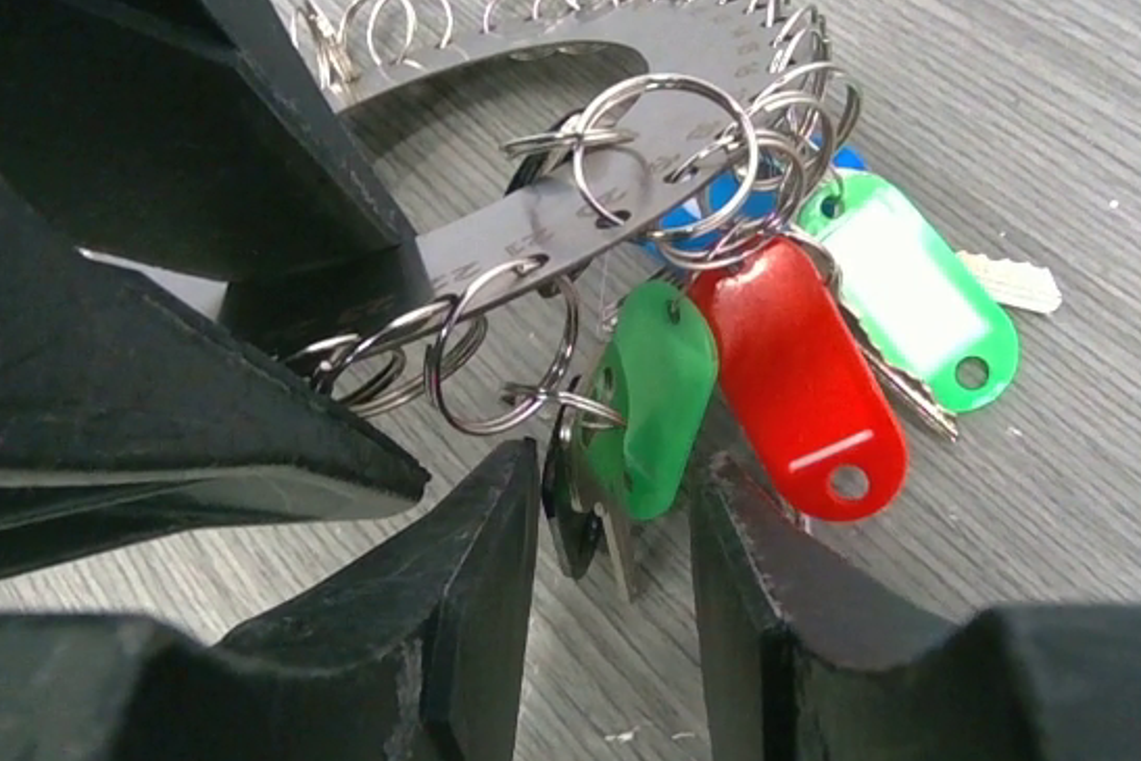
(1) Is the width of the red-headed key larger than 10 millimeters?
(A) Yes
(B) No
Solution: A
(2) Determine whether the red-headed key must move left or right to become horizontally centred in the image.
(A) right
(B) left
Solution: B
(3) Please say whether the green tag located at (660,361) is too wide for gripper fingers that open to 7 millimeters.
(A) No
(B) Yes
Solution: B
